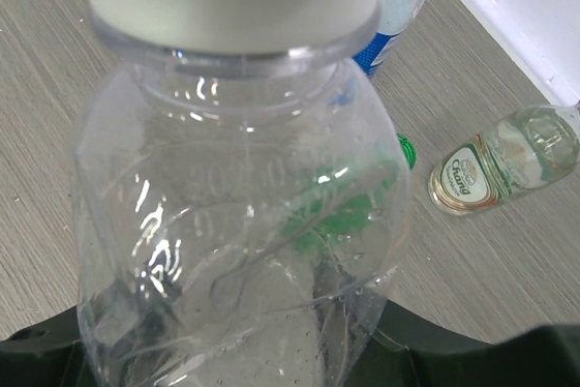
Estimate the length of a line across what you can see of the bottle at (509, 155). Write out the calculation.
Real size ≈ 6.0 cm
Endpoints: (496, 125), (526, 193)
Size in pixels = √((526 − 496)² + (193 − 125)²) = 74 px
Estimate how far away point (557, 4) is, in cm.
46.0
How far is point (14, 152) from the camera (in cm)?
34.4
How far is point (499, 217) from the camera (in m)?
0.42
